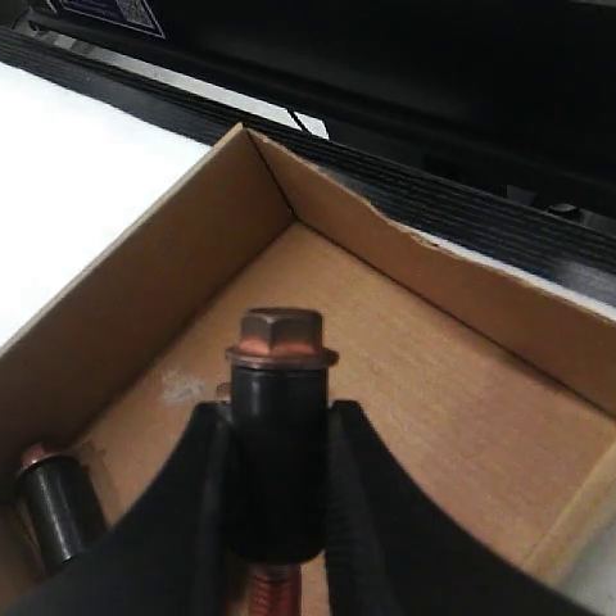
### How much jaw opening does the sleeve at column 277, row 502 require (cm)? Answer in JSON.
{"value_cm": 1.6}

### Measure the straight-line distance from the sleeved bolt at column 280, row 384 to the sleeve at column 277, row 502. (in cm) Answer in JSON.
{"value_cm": 2.0}

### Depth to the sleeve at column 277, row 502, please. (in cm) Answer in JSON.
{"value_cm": 10.8}

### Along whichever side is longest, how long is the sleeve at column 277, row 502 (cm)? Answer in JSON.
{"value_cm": 4.4}

